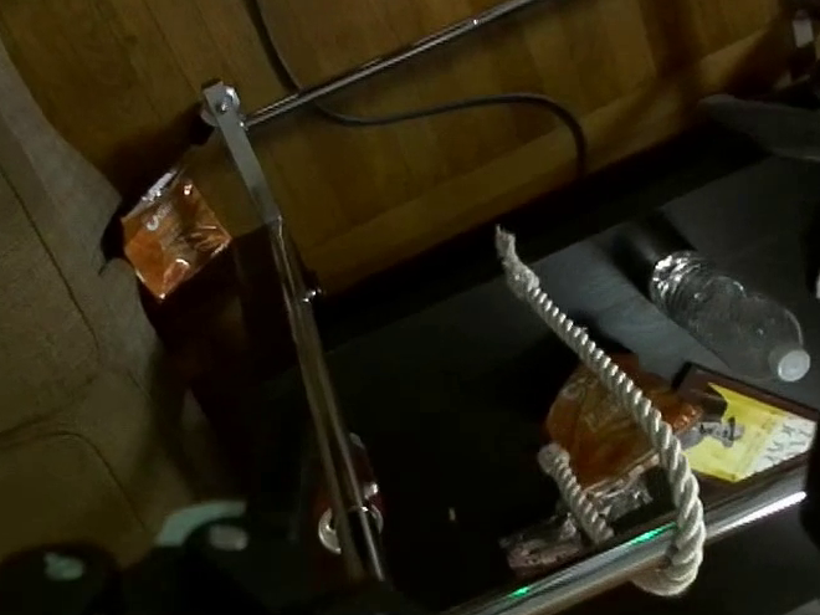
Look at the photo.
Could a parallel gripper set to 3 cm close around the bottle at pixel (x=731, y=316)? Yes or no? no
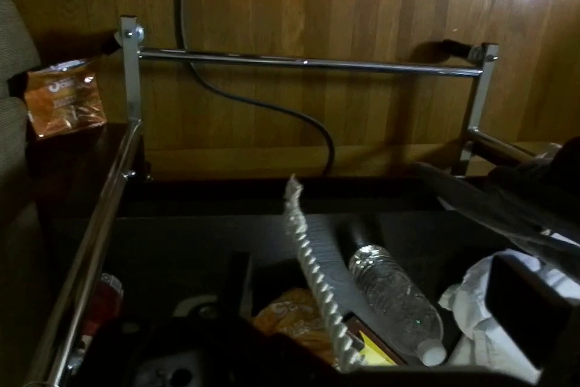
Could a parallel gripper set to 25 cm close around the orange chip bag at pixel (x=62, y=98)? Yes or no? yes
